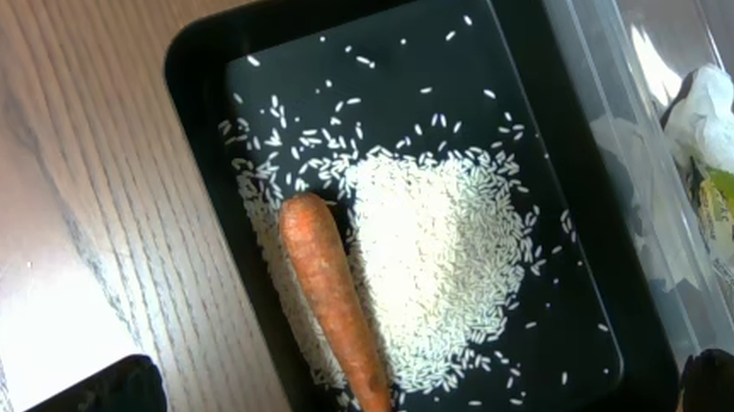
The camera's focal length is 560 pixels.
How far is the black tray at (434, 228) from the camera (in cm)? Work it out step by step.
Real size ≈ 19.1 cm
Endpoints: (251, 298), (600, 167)
Apparent size = √((600 − 251)² + (298 − 167)²) = 373 px
Depth = focal length × real size / apparent size = 560 × 19.1 / 373 = 28.7 cm
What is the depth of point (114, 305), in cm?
28.0
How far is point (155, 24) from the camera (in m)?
0.287
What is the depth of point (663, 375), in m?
0.292
